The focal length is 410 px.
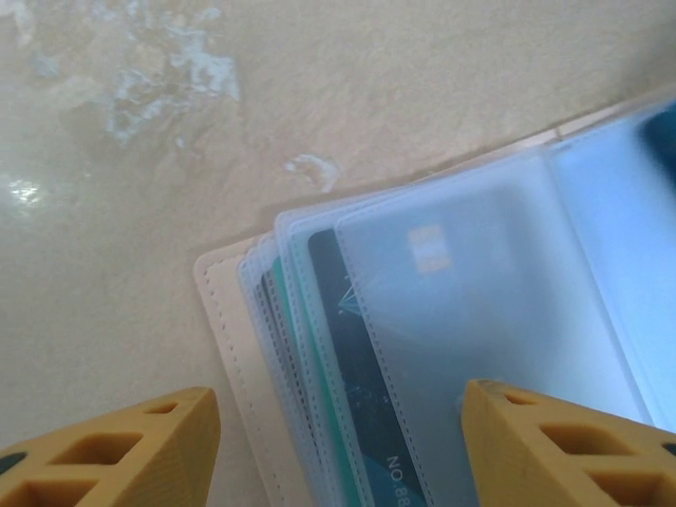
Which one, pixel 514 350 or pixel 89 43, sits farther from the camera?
pixel 89 43

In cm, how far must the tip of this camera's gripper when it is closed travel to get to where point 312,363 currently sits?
1.5

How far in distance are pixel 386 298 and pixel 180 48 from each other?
9.5cm

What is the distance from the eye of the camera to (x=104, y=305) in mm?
116

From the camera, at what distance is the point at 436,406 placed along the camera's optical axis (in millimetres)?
101

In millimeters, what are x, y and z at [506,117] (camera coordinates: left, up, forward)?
(-47, 36, 111)

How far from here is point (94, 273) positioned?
4.60 inches

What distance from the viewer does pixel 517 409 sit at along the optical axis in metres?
0.074

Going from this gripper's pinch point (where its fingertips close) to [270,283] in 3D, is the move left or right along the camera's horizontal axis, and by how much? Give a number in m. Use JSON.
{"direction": "left", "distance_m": 0.018}

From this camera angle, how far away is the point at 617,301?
99 mm

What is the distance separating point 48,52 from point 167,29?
3.8 cm

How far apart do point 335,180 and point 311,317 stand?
0.038 m

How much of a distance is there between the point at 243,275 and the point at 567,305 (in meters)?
0.083

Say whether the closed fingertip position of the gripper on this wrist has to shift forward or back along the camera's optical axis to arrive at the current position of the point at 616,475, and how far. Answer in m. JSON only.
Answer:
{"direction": "back", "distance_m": 0.038}

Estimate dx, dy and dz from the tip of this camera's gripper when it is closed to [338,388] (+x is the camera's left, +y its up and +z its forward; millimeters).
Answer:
(0, 0, 10)

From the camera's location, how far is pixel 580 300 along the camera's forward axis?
10.0 centimetres

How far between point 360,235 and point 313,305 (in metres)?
0.022

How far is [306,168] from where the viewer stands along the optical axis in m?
0.115

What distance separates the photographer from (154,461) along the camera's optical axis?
0.065m

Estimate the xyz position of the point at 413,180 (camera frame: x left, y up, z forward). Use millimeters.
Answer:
(-22, 19, 112)

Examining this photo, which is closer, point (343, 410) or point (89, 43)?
point (343, 410)

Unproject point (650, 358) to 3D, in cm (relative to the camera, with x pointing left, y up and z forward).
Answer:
(-7.6, -2.6, 9.8)

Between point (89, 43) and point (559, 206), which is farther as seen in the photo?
point (89, 43)

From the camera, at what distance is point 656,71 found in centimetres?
10.9
